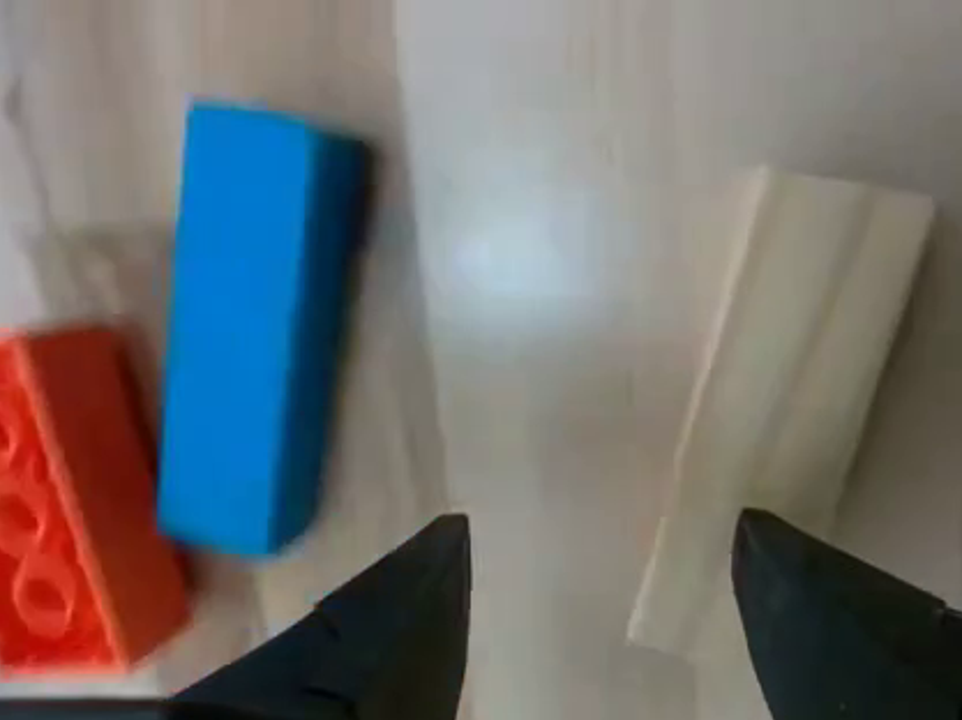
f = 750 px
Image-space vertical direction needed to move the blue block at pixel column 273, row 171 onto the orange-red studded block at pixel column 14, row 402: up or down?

down

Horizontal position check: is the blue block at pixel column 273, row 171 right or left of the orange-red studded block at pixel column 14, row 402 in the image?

right

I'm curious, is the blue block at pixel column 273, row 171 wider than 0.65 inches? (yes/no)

yes

